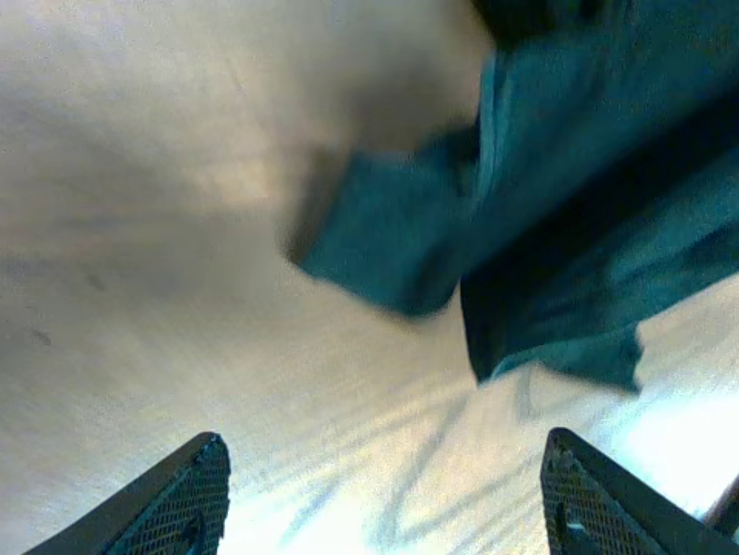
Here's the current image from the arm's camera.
Input: Along the approach direction, how far is the garment located at <695, 74> past the fingertips?
Output: 13.7 cm
Input: Which way is the garment located at <695, 74>, left or right of the gripper jaws?
Output: Right
Input: From the hand camera, give the garment located at <695, 74>'s vertical offset from the gripper centerline.
Output: Up by 5.9 cm
